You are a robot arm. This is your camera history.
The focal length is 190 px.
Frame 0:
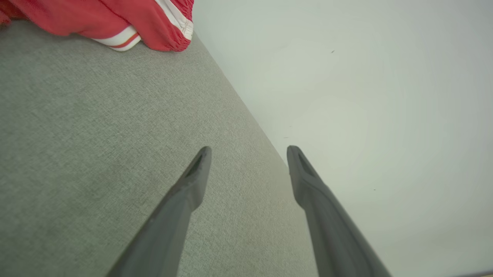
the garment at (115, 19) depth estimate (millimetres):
172
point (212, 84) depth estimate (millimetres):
338
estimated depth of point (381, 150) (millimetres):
669
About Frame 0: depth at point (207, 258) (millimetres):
188
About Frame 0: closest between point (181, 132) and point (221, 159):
point (181, 132)
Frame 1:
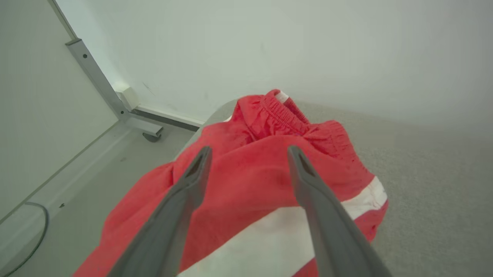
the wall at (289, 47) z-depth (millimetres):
406
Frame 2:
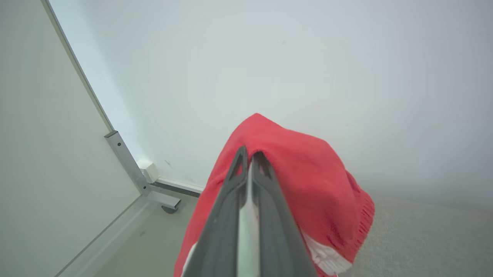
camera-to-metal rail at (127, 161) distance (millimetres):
755
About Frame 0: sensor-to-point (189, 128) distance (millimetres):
232
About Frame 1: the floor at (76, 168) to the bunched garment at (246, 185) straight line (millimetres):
848
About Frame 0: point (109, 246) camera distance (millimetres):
130
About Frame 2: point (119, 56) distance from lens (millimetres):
587
